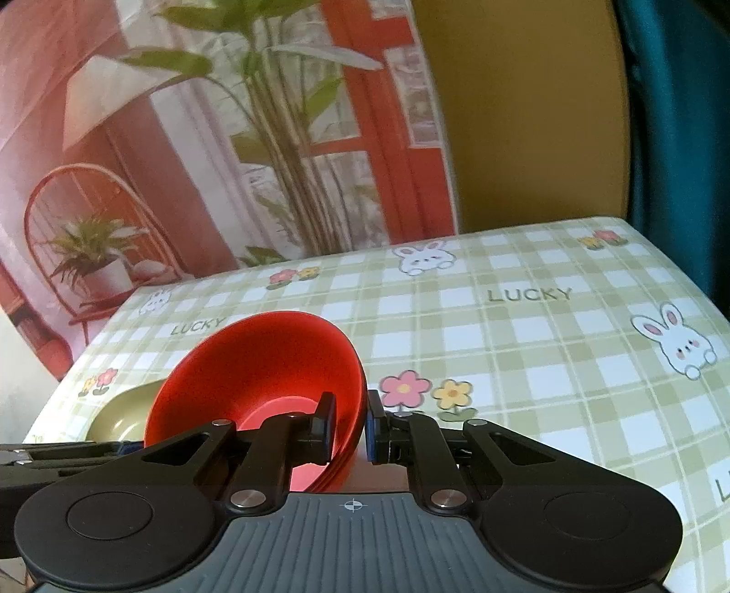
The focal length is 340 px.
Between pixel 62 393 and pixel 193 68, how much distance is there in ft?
1.786

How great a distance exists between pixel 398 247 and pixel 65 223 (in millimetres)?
676

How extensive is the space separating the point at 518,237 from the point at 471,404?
10.98 inches

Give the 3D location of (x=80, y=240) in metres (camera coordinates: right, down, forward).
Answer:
(-0.576, -0.167, 0.547)

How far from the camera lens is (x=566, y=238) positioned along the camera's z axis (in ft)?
1.256

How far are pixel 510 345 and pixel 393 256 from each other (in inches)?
8.82

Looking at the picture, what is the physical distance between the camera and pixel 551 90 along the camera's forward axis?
345 mm

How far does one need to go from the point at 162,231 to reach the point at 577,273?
0.662 meters

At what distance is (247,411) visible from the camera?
0.618 ft

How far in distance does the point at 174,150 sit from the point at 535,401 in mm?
577

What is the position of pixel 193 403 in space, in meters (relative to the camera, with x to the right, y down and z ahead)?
(-0.087, 0.047, 0.171)

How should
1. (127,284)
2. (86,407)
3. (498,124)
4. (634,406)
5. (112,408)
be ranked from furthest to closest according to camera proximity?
(127,284)
(498,124)
(86,407)
(112,408)
(634,406)

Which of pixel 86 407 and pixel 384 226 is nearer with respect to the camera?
pixel 86 407

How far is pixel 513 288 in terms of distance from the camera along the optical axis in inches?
13.07

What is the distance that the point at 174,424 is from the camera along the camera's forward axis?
15.6 cm

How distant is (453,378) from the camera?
26.6cm

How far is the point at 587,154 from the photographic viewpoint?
382 millimetres

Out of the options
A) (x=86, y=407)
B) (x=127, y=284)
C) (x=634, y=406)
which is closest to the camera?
(x=634, y=406)

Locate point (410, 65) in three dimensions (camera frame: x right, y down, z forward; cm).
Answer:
(7.8, -32.7, 34.8)

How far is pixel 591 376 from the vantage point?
0.221m

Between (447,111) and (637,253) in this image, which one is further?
(447,111)

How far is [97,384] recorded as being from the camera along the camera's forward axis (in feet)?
1.296

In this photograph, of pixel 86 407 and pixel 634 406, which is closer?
pixel 634 406
